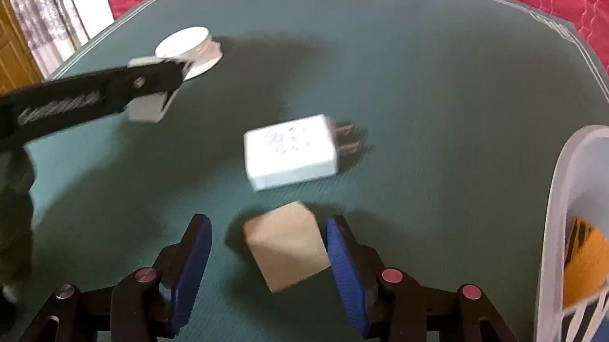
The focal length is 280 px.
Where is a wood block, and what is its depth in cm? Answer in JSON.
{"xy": [287, 252], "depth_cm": 11.9}
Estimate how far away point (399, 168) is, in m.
0.14
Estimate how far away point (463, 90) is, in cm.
17.1
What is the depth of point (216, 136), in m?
0.18
